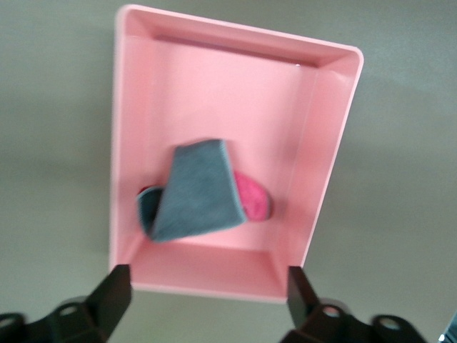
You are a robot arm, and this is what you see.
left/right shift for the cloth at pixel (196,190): Left by 4 cm
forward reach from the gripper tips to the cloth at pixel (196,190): 23 cm
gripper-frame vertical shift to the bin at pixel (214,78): Up by 16 cm
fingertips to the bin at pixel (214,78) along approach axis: 23 cm
